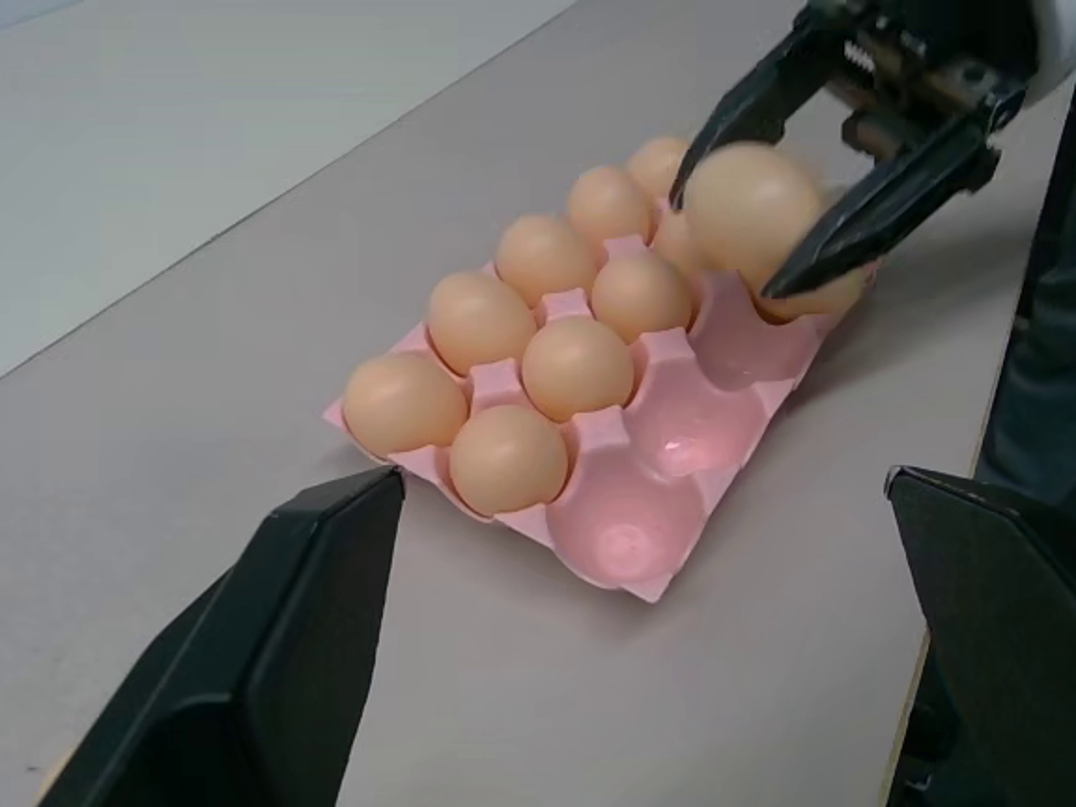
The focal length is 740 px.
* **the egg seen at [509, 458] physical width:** 0.036 m
